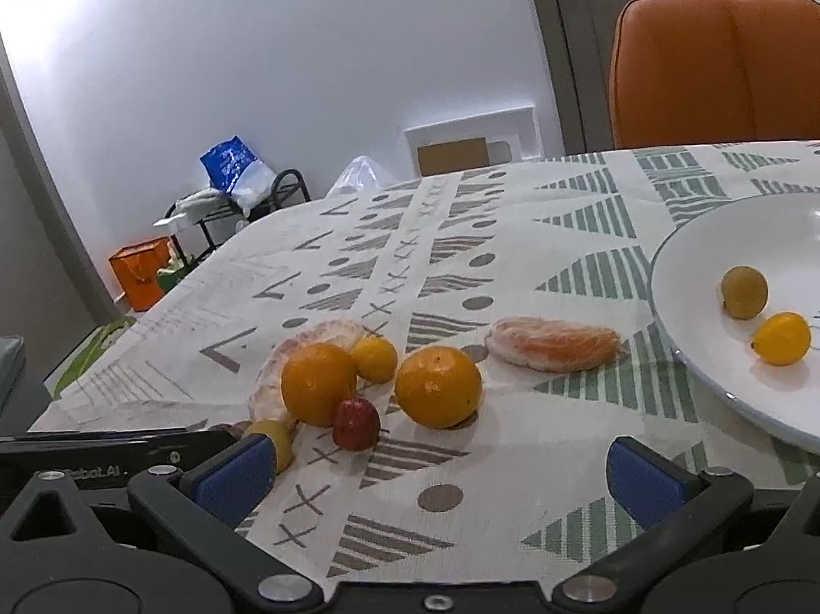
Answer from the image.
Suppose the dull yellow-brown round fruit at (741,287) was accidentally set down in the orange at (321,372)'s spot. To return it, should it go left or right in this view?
right

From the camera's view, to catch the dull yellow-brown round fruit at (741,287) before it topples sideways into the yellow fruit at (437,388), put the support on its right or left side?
left

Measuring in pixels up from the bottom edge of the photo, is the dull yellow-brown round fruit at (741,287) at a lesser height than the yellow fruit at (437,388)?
no

